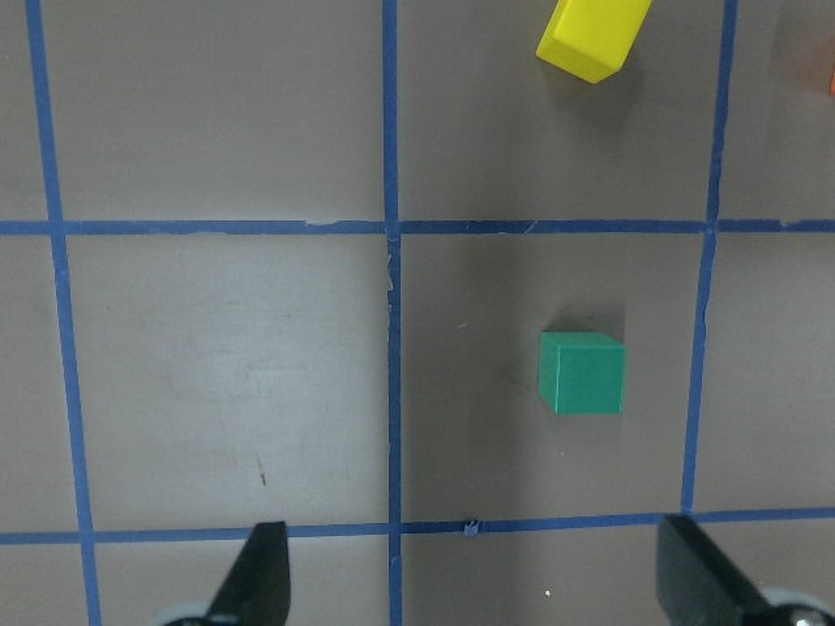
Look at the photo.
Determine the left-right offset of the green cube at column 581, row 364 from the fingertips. right: 9.6 centimetres
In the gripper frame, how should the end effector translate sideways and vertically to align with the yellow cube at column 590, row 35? right: 9.2 centimetres and up: 20.7 centimetres
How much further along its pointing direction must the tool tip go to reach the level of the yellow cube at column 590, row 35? 24.6 centimetres
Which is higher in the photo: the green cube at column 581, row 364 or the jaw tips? the green cube at column 581, row 364
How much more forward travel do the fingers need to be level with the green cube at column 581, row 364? 25.8 centimetres
